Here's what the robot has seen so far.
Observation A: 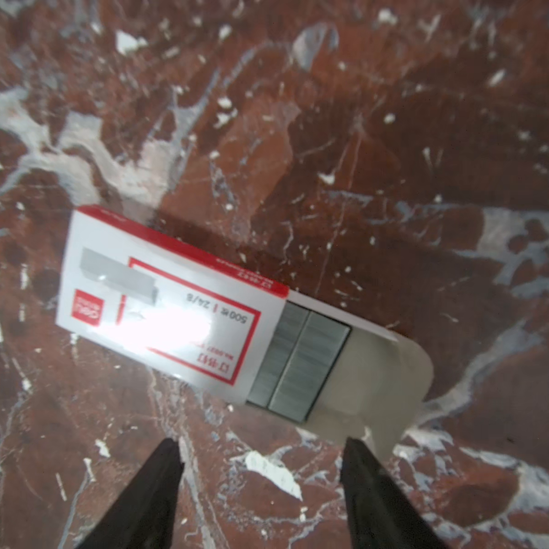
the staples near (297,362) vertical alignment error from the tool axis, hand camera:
Up 20 millimetres.
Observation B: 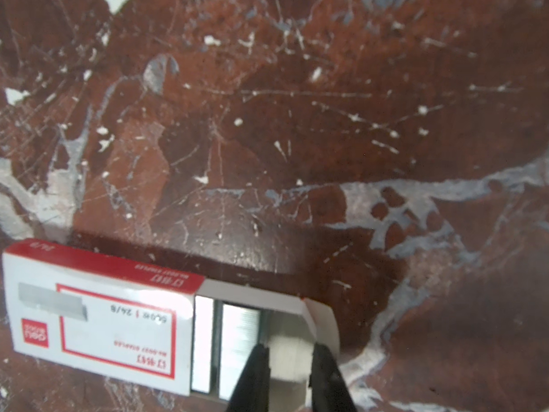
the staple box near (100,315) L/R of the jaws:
Left.
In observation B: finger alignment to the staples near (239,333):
Left 14 millimetres, up 4 millimetres.
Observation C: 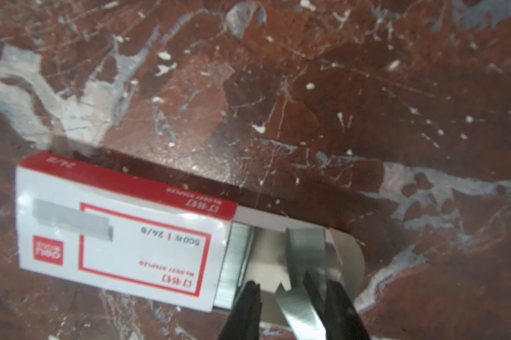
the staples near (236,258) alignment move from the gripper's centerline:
Left 17 millimetres, up 8 millimetres.
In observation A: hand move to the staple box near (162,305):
Left 28 millimetres, up 37 millimetres, forward 21 millimetres.
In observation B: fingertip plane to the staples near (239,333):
5 millimetres.
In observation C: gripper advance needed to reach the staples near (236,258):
8 millimetres.
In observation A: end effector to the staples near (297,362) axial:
15 millimetres.
